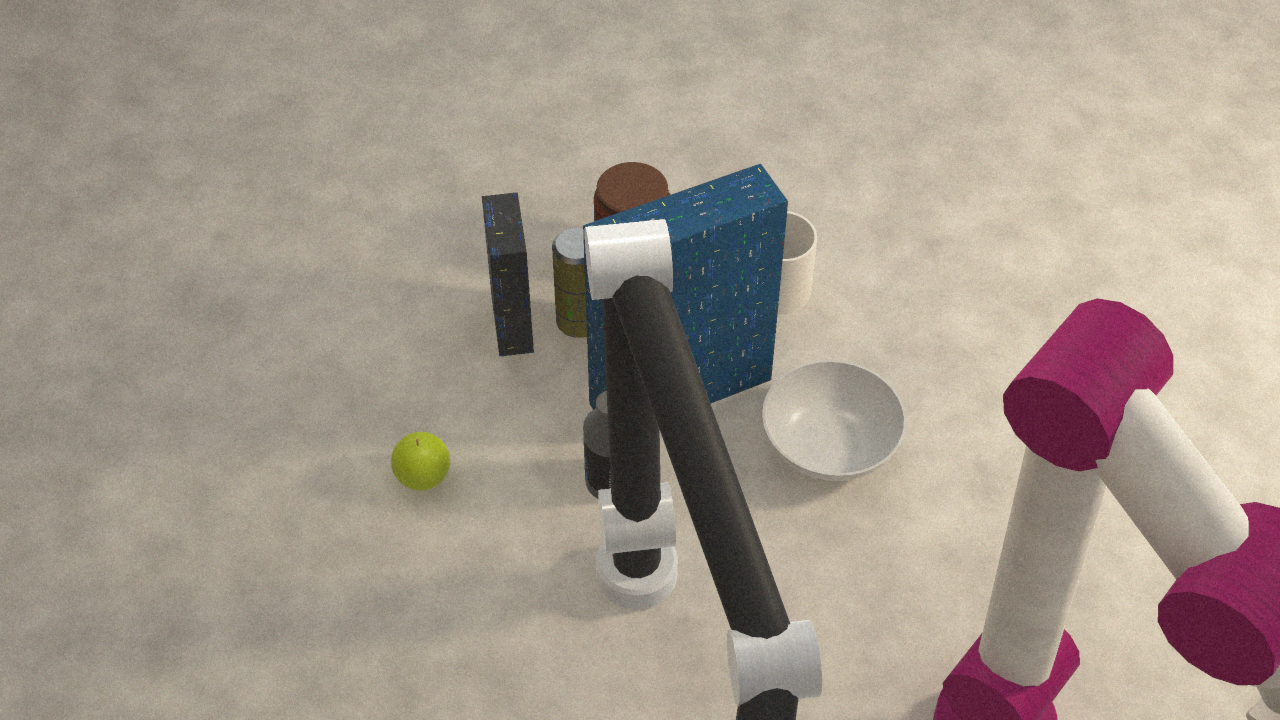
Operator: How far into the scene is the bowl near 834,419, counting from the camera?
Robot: 196 centimeters.
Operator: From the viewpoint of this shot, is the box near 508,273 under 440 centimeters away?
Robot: Yes.
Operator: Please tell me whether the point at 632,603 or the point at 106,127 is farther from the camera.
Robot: The point at 106,127.
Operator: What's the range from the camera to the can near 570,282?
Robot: 196 centimeters.
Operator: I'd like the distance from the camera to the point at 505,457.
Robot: 194 centimeters.
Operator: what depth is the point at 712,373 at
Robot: 194 centimeters.
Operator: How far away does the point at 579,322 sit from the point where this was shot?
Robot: 201 centimeters.
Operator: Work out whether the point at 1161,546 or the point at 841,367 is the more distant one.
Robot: The point at 841,367.
